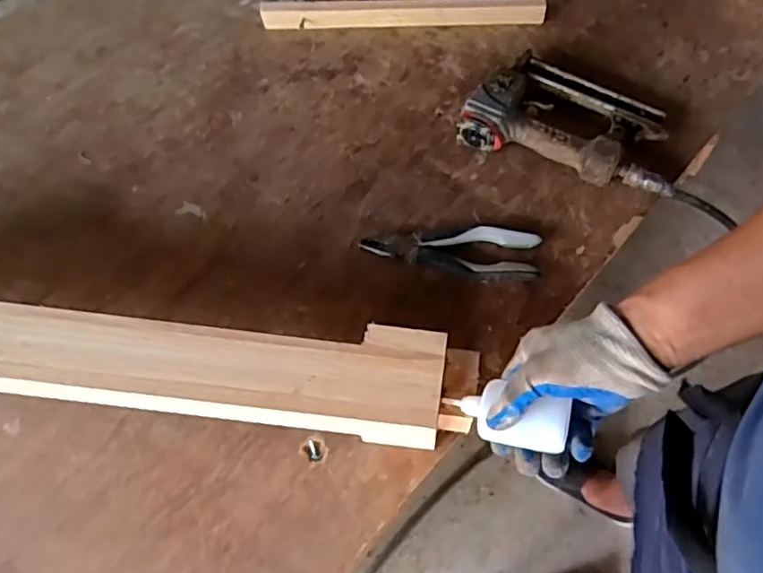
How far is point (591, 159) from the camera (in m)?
0.72
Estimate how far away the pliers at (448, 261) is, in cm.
67.4
